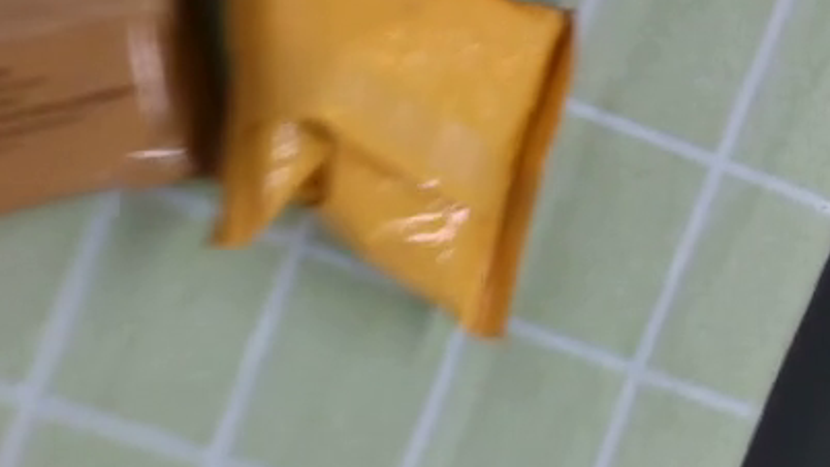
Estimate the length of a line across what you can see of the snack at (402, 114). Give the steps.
True span ~ 6.7 cm
Edge pixels: (230, 55), (541, 162)
Apparent span = sqrt((541 - 230)**2 + (162 - 55)**2) = 329 px
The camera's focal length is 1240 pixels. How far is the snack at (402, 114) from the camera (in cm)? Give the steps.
Distance = focal length * true span / apparent span = 1240 * 6.7 / 329 = 25.3 cm
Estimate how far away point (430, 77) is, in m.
0.24
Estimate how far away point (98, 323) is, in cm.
25.5
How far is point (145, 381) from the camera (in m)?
0.26
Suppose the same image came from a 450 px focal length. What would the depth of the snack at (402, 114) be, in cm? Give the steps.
Distance = focal length * true span / apparent span = 450 * 6.7 / 329 = 9.2 cm
